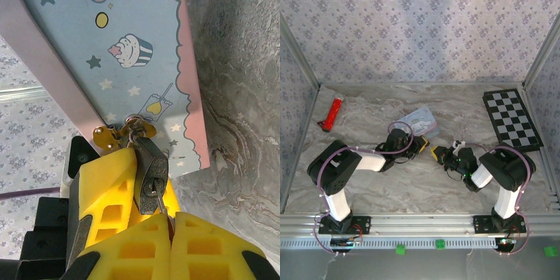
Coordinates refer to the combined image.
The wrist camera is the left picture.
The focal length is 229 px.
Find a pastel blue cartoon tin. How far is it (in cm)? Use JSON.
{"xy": [127, 58], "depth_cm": 10.9}
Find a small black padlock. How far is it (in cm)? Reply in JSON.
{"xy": [151, 171], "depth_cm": 11.2}
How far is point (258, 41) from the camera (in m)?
0.118
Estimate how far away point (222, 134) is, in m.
0.180
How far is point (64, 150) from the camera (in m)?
0.750
